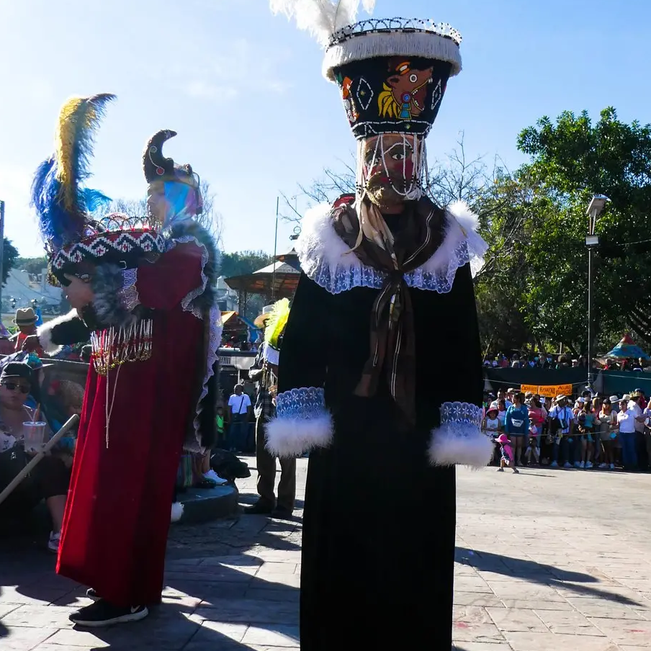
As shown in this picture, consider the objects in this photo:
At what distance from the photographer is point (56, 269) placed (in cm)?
384

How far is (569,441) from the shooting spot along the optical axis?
1755 cm

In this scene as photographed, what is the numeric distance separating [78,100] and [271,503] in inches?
179

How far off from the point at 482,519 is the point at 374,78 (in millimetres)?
5927

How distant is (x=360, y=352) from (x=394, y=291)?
25 centimetres

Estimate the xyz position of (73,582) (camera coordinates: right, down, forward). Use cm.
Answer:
(-147, 151, 457)

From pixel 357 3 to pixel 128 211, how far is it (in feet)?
5.15

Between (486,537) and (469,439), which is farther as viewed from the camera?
(486,537)

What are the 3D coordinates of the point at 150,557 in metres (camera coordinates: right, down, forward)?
(-0.86, 1.15, 3.85)

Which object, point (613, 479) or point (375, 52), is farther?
point (613, 479)

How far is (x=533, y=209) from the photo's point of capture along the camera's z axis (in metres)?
29.8

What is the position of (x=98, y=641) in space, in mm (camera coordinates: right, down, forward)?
(-1019, 1420, 3491)

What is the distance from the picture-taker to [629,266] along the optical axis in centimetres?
2604

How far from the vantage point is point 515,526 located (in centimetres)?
766

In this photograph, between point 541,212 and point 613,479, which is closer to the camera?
point 613,479

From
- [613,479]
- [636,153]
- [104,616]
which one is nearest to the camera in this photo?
[104,616]

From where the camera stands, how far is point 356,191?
10.2 ft

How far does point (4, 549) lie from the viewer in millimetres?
5327

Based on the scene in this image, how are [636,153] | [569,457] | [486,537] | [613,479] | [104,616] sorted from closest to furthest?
[104,616] < [486,537] < [613,479] < [569,457] < [636,153]

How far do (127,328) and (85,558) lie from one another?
3.69ft

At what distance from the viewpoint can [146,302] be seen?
3.83 m

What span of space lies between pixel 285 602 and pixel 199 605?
48cm

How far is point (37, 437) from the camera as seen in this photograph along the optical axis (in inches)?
210
